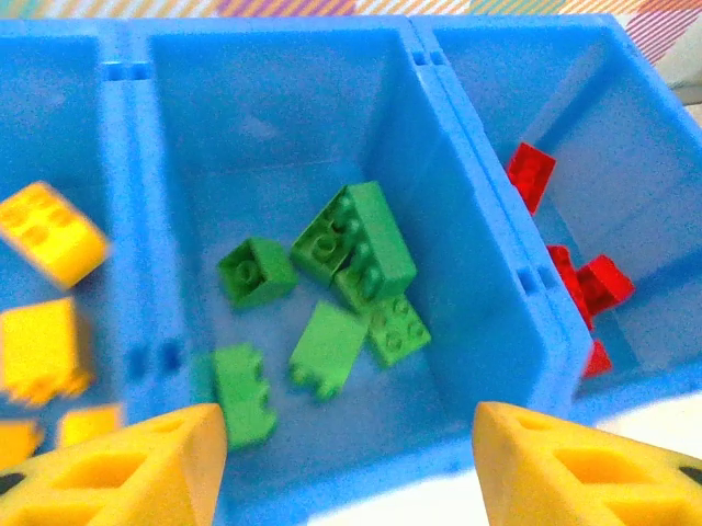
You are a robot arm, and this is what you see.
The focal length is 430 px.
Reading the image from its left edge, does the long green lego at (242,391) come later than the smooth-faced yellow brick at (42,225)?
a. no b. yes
b
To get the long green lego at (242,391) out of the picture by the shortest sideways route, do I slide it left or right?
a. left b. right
a
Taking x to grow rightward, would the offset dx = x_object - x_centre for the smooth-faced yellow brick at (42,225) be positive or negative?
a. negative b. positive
a
